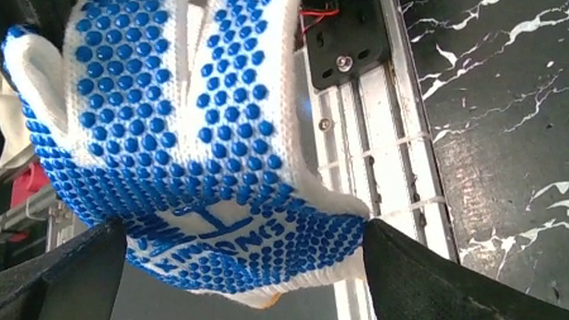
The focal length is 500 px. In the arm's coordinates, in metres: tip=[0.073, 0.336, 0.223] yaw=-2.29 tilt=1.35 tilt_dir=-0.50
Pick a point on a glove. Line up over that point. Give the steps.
Glove: pixel (154, 144)
Where the gripper would land: (244, 228)
Offset right in the image ≈ 0.024 m (measured parallel to the ground, though from here the point appears left of the landing spot)
Offset up in the image ≈ 0.003 m
Image right, in the arm's axes = (cos(yaw), sin(yaw)) = (cos(-2.29), sin(-2.29)) = (-0.659, -0.752)
Image up, in the arm's axes = (-sin(yaw), cos(yaw)) = (0.752, -0.659)
Move = offset right * image right + offset up * image up = 0.024 * (-0.659, -0.752) + 0.003 * (0.752, -0.659) = (-0.014, -0.020) m
Target = tip + move = (0.073, 0.336) + (-0.014, -0.020) = (0.059, 0.316) m
Length of the move = sqrt((-0.014)^2 + (-0.020)^2) = 0.024 m
Lined up before moving (within 0.02 m)? 0.024 >= 0.02, so no
